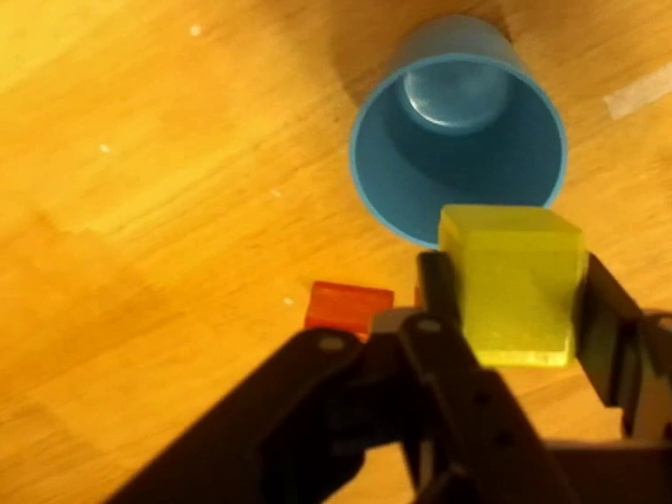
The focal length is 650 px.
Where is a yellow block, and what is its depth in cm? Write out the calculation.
Location: (514, 247)
Edges: (457, 285), (577, 285)
Size in the image = 577 - 457 = 120 px
Actual size ≈ 2.8 cm
Depth = focal length · actual size / size in the image = 650 · 2.8 / 120 = 15.2 cm
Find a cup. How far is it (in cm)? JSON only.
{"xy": [458, 139], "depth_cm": 30.9}
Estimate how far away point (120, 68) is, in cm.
32.7
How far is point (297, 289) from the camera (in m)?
0.400
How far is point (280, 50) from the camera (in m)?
0.315
